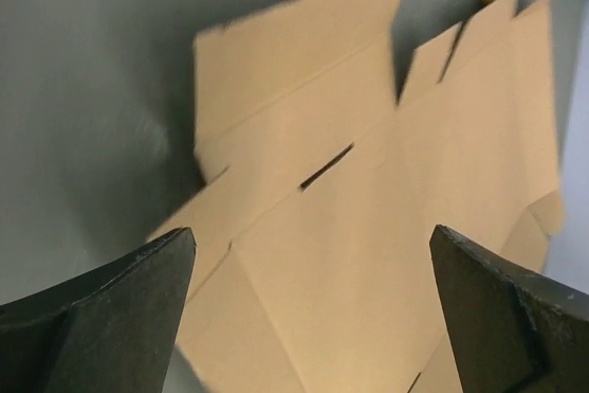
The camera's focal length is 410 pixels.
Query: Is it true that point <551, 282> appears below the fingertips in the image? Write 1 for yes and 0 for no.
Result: 1
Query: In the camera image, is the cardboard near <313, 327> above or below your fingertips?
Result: below
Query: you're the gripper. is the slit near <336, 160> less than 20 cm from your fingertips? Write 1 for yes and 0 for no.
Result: 1
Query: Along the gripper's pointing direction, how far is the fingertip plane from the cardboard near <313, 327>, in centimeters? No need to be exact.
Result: 3 cm
